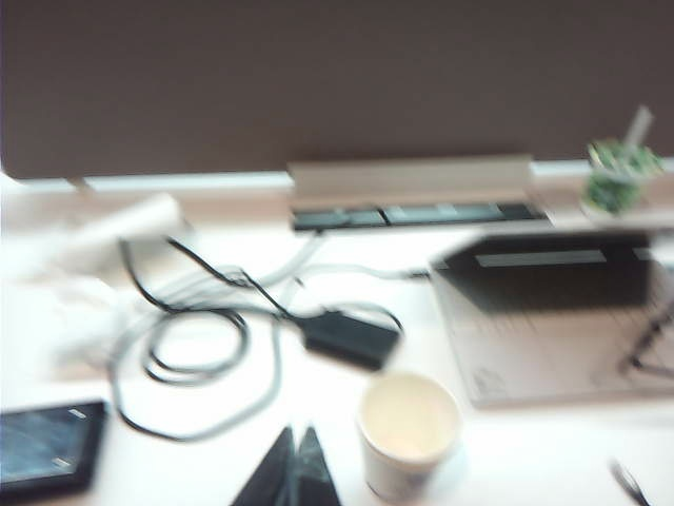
Is the separation between the surface at (44, 343) and the camera under 100 cm? Answer yes or no.

Yes.

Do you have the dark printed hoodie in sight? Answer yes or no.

No.

Locate the cup with one point.

(409, 432)

Find the depth of the surface at (393, 420).

About 34.7 cm.

